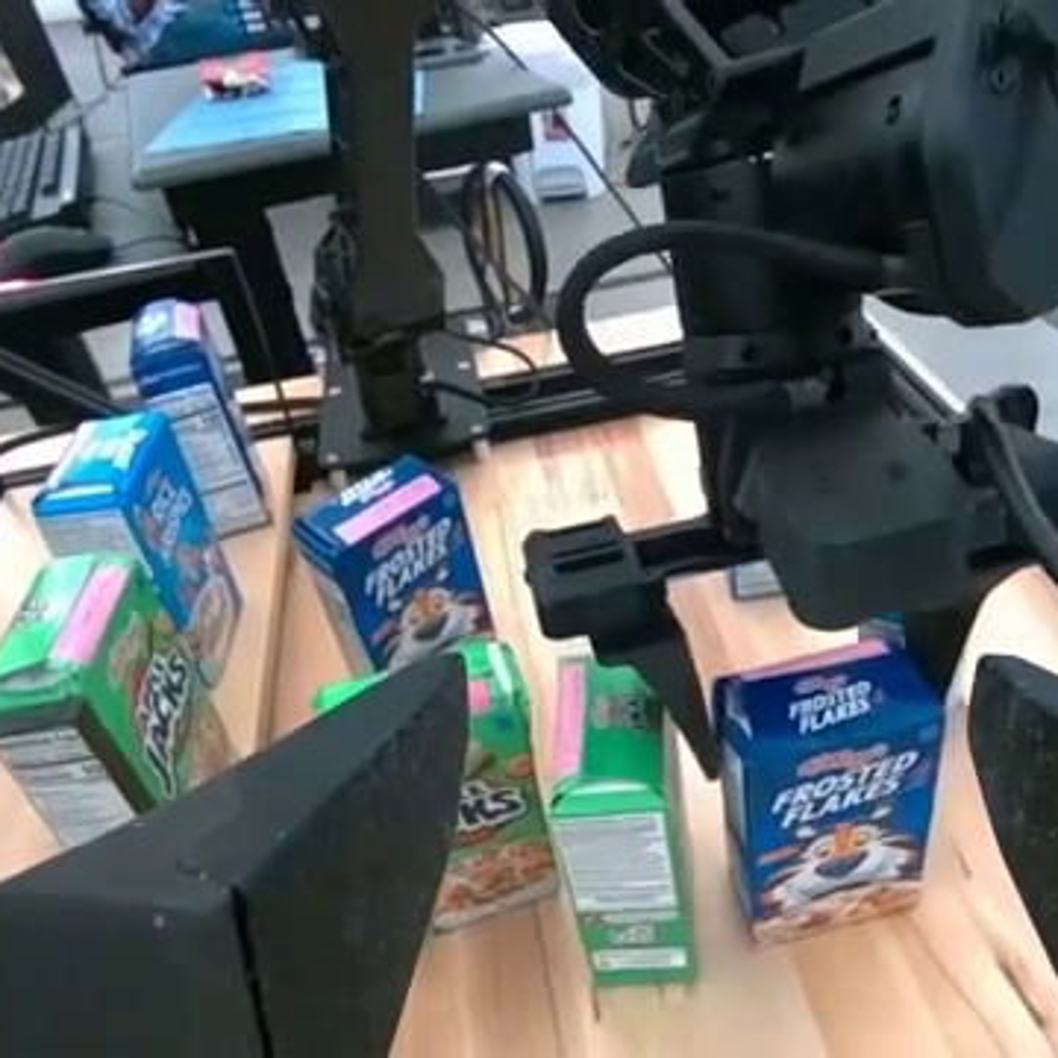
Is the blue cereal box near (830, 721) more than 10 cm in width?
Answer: No
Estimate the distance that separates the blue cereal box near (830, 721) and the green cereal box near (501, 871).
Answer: Approx. 16.3 cm
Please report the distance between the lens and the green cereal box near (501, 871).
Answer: Approx. 39.8 cm
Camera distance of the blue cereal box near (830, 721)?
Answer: Approx. 32.5 cm
